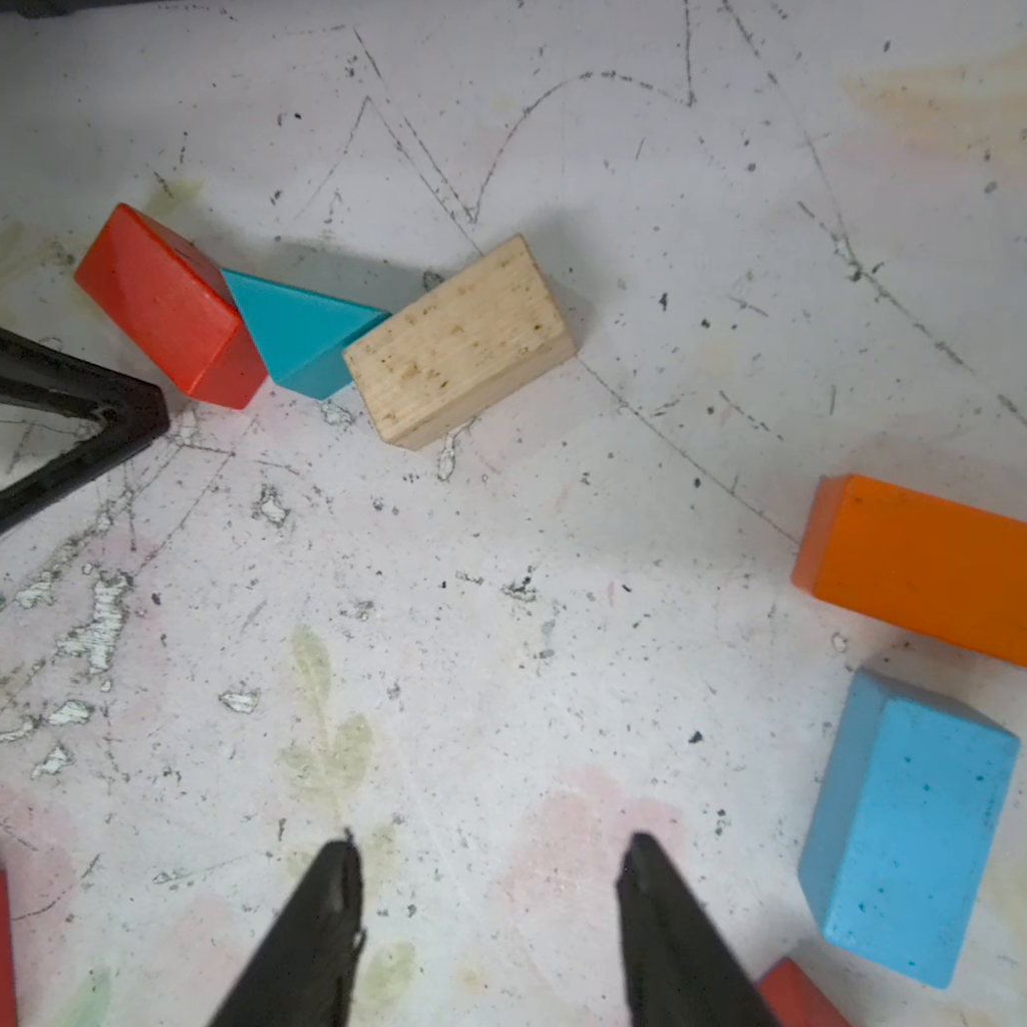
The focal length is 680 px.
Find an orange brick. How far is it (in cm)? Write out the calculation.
Position in the image: (973, 578)
Opposite edges: (940, 640), (979, 510)
Span in pixels = √((979 − 940)² + (640 − 510)²) = 136 px
Actual span ≈ 2.9 cm
Depth = focal length × actual span / span in pixels = 680 × 2.9 / 136 = 14.5 cm
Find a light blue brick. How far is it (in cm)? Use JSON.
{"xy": [920, 758], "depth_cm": 15.8}
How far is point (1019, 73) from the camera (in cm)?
18.1
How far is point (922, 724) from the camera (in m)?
0.158
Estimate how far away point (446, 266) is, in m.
0.220
